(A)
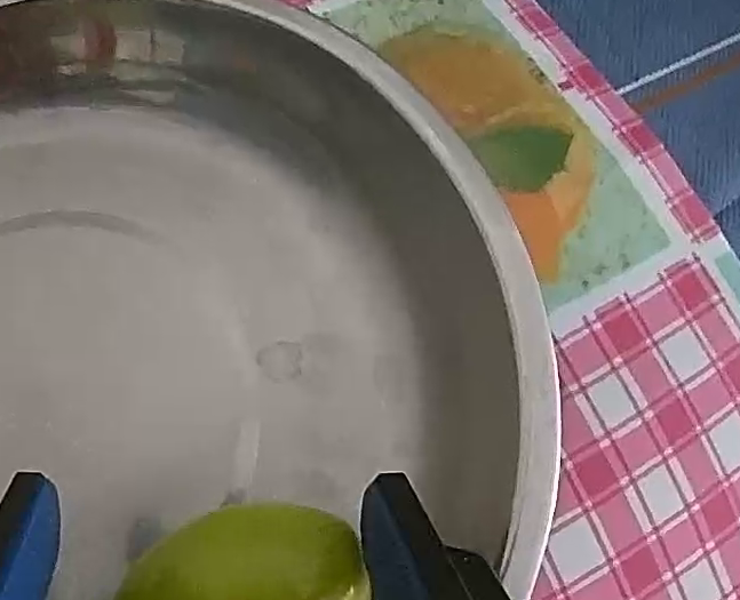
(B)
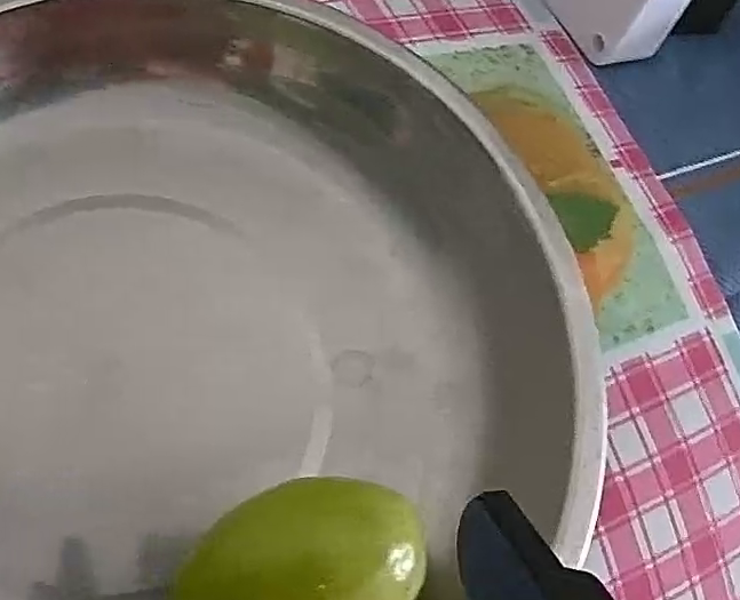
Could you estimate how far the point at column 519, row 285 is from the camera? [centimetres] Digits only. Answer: 17.1
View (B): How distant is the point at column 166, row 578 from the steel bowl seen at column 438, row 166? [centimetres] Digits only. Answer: 12.5
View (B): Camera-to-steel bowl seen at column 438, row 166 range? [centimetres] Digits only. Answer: 18.5
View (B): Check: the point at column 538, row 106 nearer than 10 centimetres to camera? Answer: no
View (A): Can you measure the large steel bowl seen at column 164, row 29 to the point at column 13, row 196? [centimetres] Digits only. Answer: 6.2
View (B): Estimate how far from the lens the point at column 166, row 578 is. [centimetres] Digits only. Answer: 15.0
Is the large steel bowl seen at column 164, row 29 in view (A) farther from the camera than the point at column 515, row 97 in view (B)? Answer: no
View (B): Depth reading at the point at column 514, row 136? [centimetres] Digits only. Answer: 22.2
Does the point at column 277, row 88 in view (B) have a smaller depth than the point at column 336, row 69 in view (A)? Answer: no
